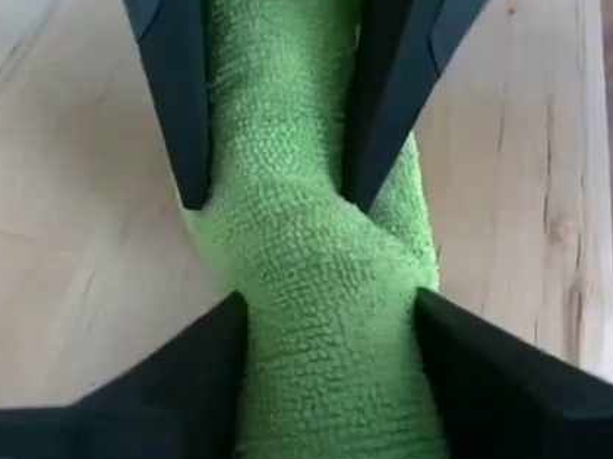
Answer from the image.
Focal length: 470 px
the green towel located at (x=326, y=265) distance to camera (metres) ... 0.096
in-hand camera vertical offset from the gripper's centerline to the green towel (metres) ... 0.015 up
